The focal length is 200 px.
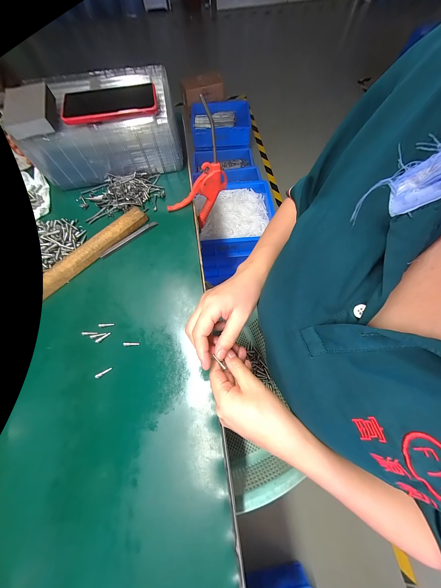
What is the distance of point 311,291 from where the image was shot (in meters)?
0.187

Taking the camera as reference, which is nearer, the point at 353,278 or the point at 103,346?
the point at 353,278

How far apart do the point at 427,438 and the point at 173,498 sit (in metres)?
0.279

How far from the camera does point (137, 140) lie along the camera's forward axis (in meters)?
0.366

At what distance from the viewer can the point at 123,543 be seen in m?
0.238

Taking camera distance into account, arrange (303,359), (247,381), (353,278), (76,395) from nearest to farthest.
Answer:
(353,278) → (303,359) → (247,381) → (76,395)

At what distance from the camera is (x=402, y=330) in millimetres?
143

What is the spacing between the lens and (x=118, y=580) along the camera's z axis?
0.225 m

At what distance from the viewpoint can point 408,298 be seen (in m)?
0.140

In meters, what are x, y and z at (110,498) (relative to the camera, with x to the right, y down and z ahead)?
(-0.137, 0.255, 0.253)

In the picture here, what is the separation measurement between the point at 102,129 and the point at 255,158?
1.321 metres

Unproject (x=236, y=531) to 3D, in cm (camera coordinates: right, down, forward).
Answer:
(1.9, 28.1, 23.9)

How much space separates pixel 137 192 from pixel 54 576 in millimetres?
559

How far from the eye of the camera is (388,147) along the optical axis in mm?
157

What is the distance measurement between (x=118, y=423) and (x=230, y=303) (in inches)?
8.99

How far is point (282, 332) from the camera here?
0.207 meters

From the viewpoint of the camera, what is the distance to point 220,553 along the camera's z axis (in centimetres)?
23.0

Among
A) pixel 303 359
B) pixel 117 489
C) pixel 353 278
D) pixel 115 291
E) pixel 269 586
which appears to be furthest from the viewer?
pixel 269 586

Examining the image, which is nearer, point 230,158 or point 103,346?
point 103,346

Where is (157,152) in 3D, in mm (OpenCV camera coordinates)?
(-124, -275, 395)

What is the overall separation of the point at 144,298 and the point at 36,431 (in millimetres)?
232

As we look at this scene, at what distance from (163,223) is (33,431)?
381mm

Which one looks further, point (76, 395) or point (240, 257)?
point (240, 257)
